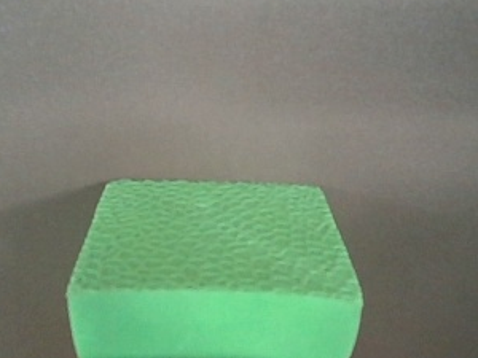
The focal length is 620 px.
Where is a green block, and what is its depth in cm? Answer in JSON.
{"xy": [212, 296], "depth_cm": 11.9}
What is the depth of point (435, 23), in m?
0.161
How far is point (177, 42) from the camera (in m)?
0.159
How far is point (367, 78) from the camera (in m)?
0.165
